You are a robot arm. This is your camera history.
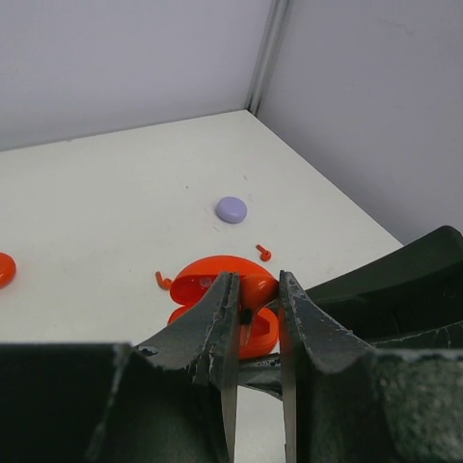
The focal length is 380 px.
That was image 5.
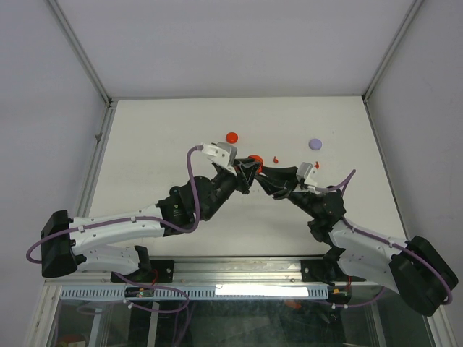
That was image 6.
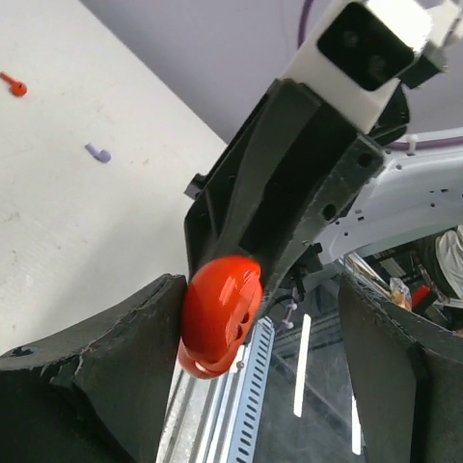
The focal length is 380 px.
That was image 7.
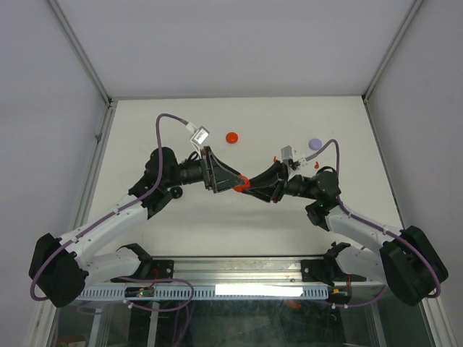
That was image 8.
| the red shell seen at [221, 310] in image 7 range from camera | 13.7 cm |
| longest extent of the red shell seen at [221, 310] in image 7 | 5.0 cm |
